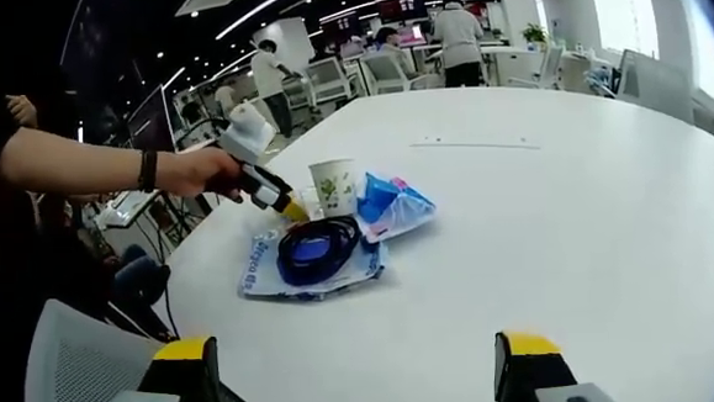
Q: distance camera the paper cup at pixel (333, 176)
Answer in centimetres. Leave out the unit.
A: 35.4
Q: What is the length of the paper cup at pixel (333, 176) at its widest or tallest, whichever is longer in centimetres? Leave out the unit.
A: 7.8
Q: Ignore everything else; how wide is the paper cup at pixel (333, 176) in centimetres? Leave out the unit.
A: 5.4
